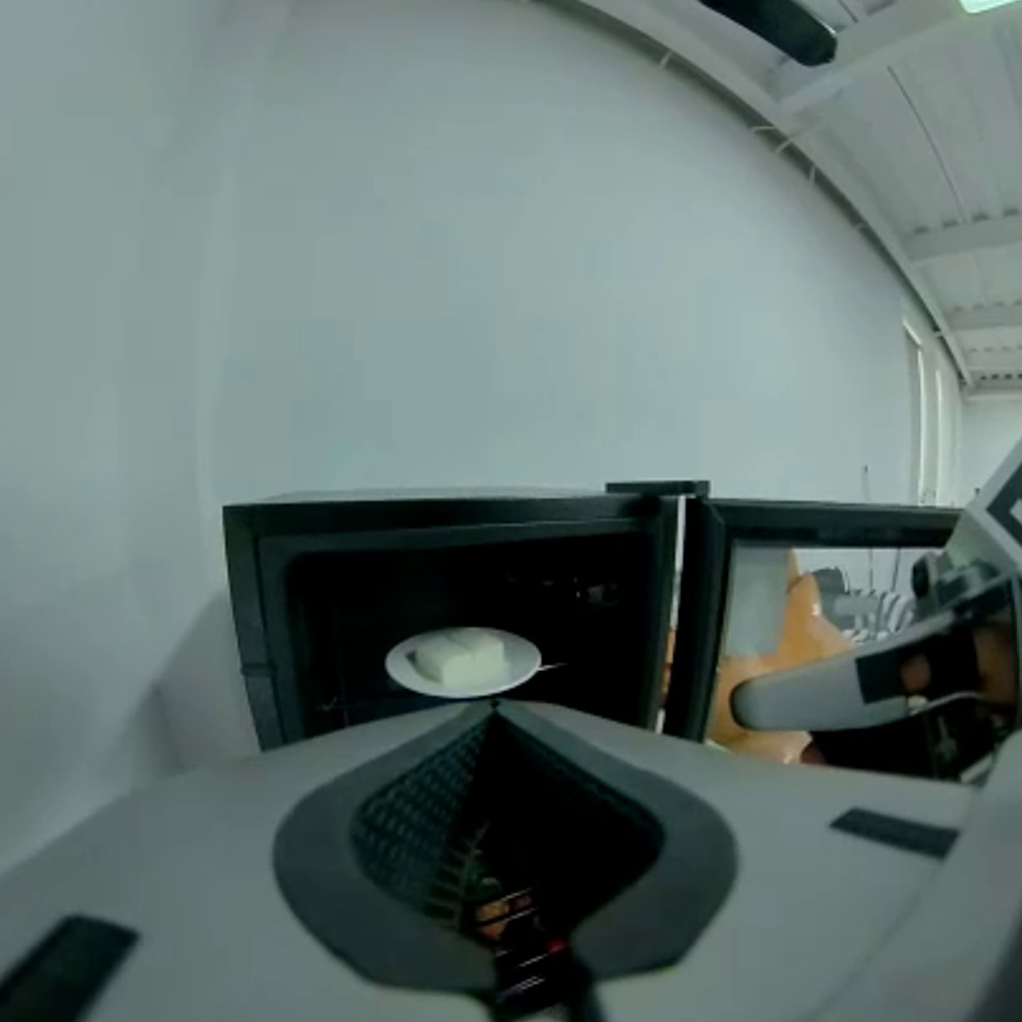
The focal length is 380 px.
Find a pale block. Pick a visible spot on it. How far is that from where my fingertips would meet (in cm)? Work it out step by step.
Where the fingertips would meet: at (523, 694), depth ~ 11.0 cm
Pale block: at (471, 658), depth ~ 34.5 cm
Forward = object depth - fingertip depth = 34.5 - 11.0 = 23.5 cm
Right of the fingertips ~ -3.2 cm
Down from the fingertips ~ 7.8 cm
Total distance = sqrt(forward**2 + right**2 + down**2) = sqrt(23.5**2 + (-3.2)**2 + 7.8**2) = 25.0 cm
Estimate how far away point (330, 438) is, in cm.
64.4
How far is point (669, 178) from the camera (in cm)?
88.6
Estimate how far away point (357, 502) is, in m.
0.242
